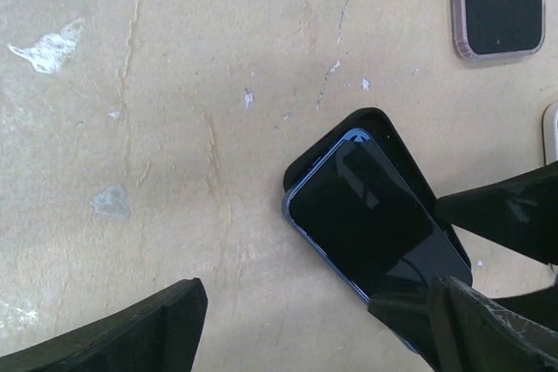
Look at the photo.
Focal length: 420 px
Euclidean distance to the black phone case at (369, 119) from fingertips (inches):
5
